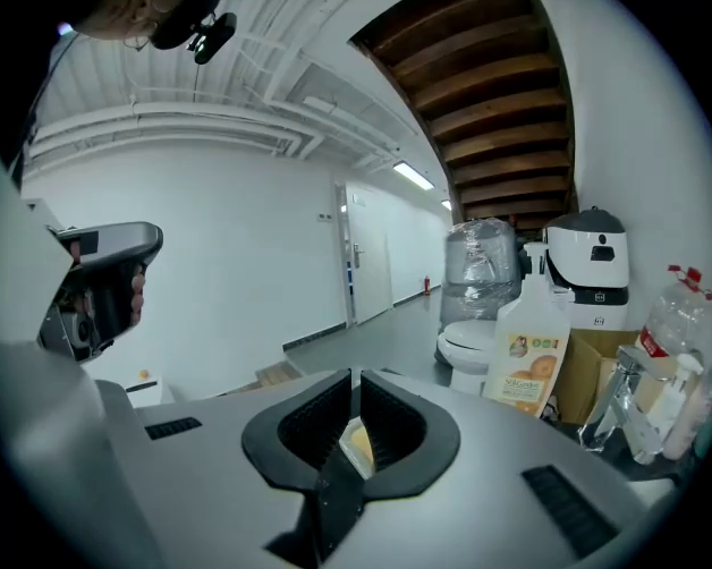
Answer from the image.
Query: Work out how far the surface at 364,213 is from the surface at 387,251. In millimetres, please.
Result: 764mm
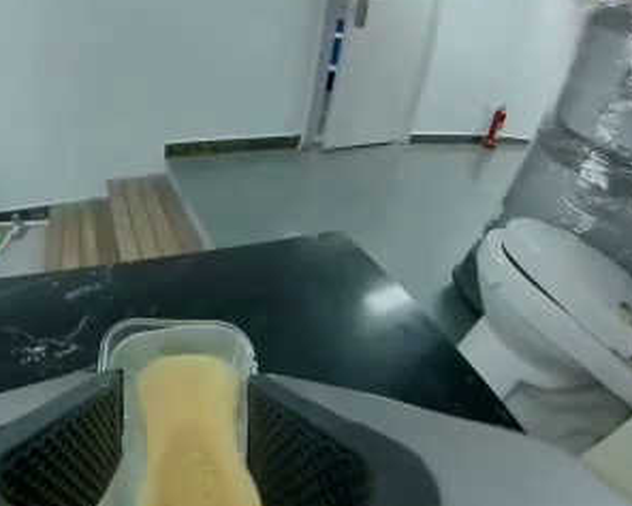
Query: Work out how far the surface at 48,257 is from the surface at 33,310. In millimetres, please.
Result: 1393mm
